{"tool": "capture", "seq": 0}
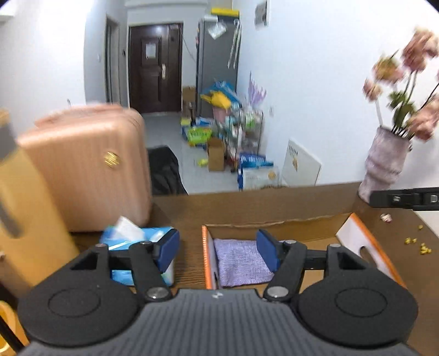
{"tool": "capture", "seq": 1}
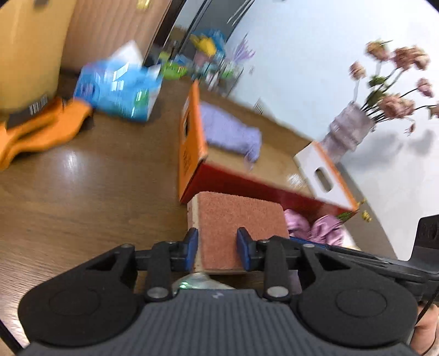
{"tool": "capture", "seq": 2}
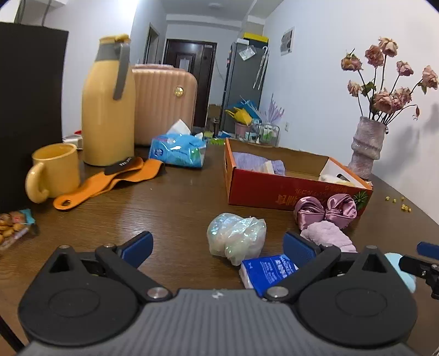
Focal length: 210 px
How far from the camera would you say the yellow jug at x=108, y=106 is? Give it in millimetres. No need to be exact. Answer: About 370 mm.
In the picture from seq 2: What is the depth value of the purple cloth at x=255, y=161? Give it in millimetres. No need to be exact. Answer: About 503 mm.
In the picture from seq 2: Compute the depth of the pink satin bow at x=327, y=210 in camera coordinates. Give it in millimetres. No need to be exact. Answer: About 317 mm.
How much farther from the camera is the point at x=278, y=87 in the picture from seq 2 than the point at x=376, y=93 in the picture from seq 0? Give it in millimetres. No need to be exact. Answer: 1814 mm.
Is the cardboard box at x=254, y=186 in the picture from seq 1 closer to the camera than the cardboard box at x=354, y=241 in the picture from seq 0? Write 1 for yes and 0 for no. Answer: 1
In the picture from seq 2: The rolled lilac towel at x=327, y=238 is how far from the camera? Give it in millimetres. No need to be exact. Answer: About 243 mm.
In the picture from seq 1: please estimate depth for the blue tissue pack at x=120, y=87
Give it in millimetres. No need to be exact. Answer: About 250 mm.
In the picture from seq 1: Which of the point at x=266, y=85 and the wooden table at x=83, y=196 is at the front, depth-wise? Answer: The wooden table at x=83, y=196.
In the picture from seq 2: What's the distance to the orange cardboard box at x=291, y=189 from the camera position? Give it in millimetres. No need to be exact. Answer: About 347 mm.
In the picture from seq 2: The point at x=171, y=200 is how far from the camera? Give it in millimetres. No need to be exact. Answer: About 347 mm.
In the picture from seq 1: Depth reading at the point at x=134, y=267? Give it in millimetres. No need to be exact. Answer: About 86 mm.
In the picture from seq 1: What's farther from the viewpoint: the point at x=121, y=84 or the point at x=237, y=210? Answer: The point at x=121, y=84.
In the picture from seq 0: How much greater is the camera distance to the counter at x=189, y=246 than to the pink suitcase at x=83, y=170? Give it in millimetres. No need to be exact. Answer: About 88 mm.
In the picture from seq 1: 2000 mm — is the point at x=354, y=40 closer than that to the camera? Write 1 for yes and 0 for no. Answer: 1
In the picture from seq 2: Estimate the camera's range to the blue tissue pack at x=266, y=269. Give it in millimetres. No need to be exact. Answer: About 199 mm.
